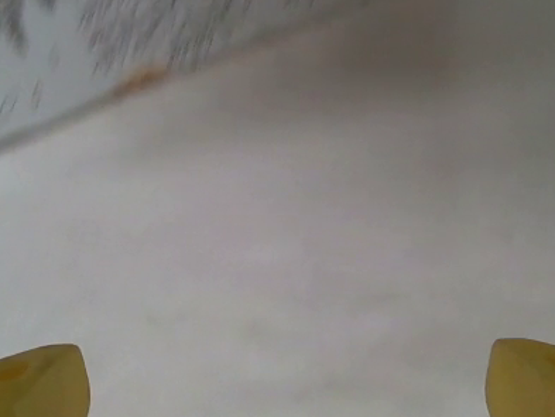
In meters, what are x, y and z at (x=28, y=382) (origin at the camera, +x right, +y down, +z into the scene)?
(-0.035, 0.024, 0.079)

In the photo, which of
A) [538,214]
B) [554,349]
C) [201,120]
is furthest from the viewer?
[201,120]

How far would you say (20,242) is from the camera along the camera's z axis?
0.647 feet

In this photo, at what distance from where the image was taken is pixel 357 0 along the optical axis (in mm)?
163

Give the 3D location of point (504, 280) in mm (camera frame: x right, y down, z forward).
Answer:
(63, 20, 154)

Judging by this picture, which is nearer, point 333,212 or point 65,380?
point 65,380

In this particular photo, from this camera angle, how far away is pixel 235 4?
174 millimetres

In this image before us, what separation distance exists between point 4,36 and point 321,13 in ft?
0.390

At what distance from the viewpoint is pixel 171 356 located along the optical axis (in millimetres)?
182

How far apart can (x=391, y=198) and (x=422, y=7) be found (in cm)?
5.7

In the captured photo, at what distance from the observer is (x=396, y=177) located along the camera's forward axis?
0.530 ft

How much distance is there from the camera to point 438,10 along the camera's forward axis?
0.515 ft

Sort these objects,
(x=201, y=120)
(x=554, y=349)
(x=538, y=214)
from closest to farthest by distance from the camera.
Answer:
(x=554, y=349)
(x=538, y=214)
(x=201, y=120)

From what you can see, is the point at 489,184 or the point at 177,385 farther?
the point at 177,385

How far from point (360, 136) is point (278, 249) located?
4.3 centimetres

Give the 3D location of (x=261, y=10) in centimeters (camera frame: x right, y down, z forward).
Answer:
(-0.5, -6.3, 17.2)

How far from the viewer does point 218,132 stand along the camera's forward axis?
6.95 inches

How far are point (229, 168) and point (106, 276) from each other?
56 mm

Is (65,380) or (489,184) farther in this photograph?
(489,184)

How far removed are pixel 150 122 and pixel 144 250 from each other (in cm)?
4.3

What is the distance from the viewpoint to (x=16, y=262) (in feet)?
0.649

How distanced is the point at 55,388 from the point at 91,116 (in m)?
0.123

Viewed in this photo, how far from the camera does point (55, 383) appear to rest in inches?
3.37
